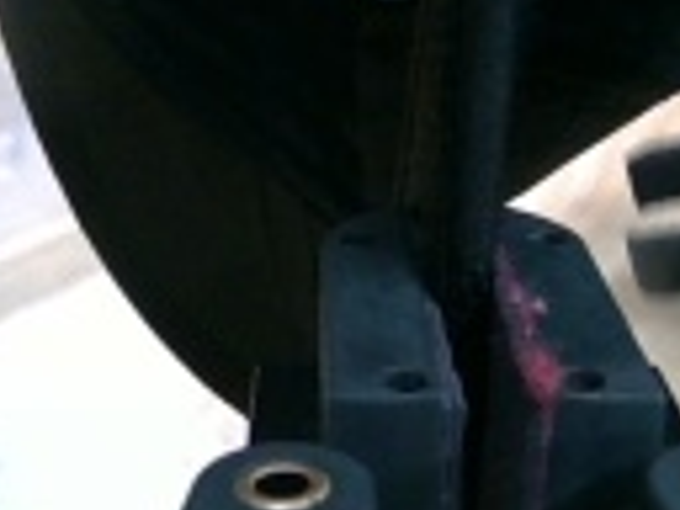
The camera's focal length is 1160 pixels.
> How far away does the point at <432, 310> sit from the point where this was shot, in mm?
94 millimetres
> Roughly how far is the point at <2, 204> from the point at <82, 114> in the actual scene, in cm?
17.2 centimetres
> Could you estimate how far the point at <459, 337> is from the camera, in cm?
9.9 centimetres
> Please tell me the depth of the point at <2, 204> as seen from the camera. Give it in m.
0.327 metres
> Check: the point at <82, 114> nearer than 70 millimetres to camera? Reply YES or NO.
NO
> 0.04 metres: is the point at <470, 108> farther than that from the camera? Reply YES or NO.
YES
